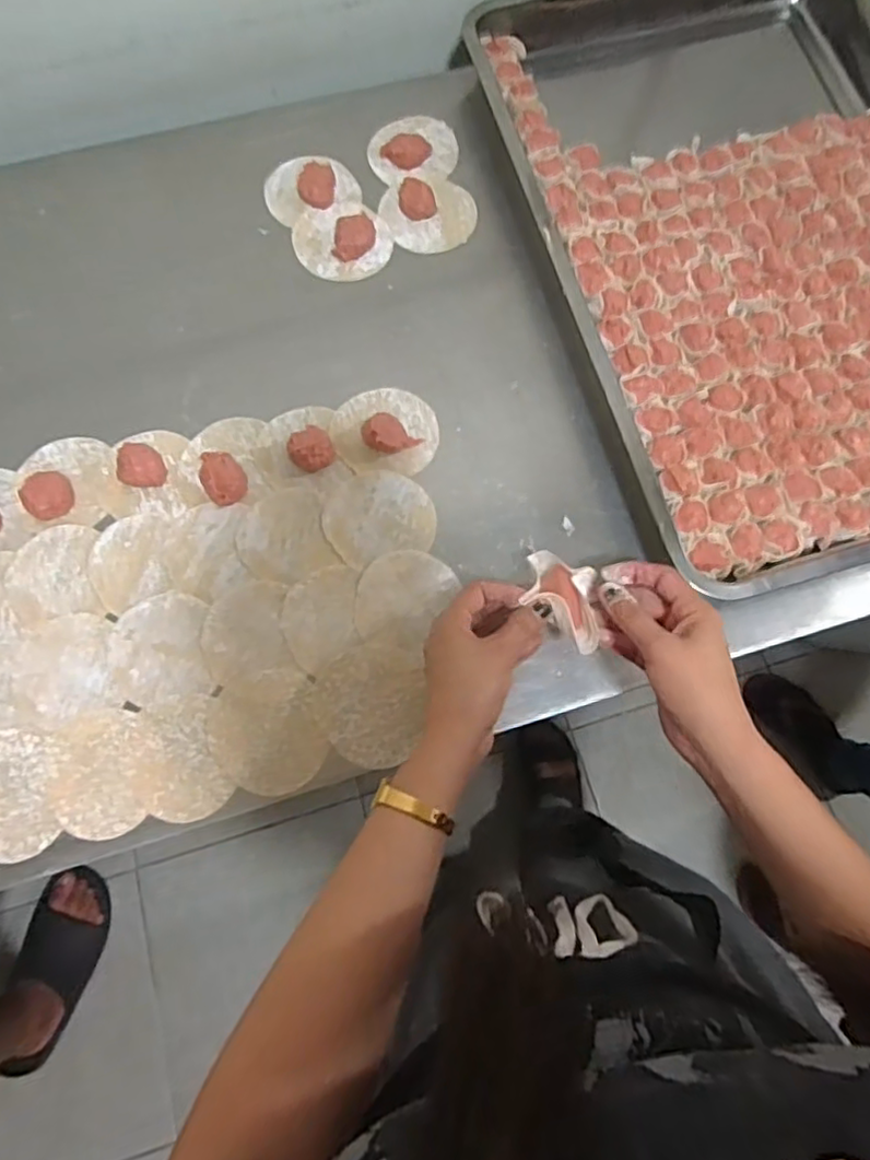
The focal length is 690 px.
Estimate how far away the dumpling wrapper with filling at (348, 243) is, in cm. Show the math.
Edge pixels: (291, 243), (393, 243)
True size ≈ 9.1 cm
Apparent size = 393 - 291 = 102 px
Depth = focal length * true size / apparent size = 690 * 9.1 / 102 = 61.6 cm
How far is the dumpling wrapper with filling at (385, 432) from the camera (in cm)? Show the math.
Edge pixels: (330, 430), (439, 430)
True size ≈ 8.8 cm
Apparent size = 439 - 330 = 109 px
Depth = focal length * true size / apparent size = 690 * 8.8 / 109 = 55.7 cm
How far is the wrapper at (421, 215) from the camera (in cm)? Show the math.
Edge pixels: (377, 213), (477, 213)
True size ≈ 9.2 cm
Apparent size = 477 - 377 = 100 px
Depth = focal length * true size / apparent size = 690 * 9.2 / 100 = 63.5 cm
